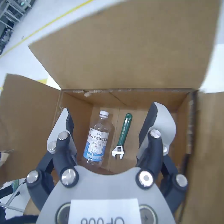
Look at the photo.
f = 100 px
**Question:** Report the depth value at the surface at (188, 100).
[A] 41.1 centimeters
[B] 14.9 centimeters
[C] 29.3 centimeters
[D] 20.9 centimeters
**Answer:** [B] 14.9 centimeters

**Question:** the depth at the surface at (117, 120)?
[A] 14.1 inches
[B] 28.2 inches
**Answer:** [A] 14.1 inches

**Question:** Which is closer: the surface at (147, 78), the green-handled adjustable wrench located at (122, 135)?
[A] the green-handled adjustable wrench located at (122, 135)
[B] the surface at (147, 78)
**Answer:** [B] the surface at (147, 78)

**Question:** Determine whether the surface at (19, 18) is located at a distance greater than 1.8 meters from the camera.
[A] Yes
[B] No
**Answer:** [A] Yes

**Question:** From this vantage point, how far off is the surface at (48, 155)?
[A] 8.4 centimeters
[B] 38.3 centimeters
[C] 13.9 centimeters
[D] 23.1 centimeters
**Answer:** [A] 8.4 centimeters

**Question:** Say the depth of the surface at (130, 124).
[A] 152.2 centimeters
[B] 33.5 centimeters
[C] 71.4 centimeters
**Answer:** [B] 33.5 centimeters

